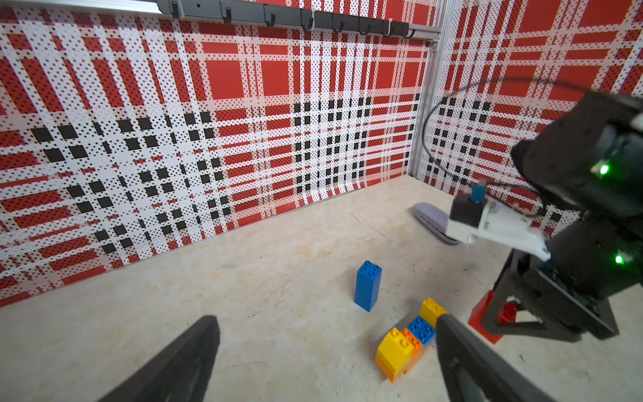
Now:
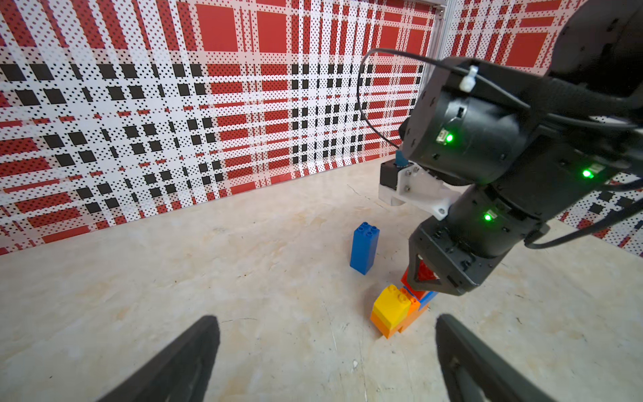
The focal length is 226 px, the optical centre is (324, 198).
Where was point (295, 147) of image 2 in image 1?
[299, 177]
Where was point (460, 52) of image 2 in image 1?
[455, 81]
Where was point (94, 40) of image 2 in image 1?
[114, 100]
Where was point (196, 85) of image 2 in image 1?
[205, 130]
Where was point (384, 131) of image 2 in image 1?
[384, 156]
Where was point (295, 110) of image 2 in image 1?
[298, 143]
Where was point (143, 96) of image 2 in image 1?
[156, 145]
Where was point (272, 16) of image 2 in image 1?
[275, 64]
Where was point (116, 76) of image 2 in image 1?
[132, 129]
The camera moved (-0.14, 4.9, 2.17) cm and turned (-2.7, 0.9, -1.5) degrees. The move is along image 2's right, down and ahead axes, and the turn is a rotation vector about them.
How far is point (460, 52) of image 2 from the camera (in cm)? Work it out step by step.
Match in image 1: (455, 81)
Lens distortion: small, but non-square pixels can throw off triangulation
Estimated depth ≈ 72.8 cm
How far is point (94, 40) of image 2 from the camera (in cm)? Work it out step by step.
Match in image 1: (114, 100)
Lens distortion: small, but non-square pixels can throw off triangulation
Estimated depth ≈ 36.6 cm
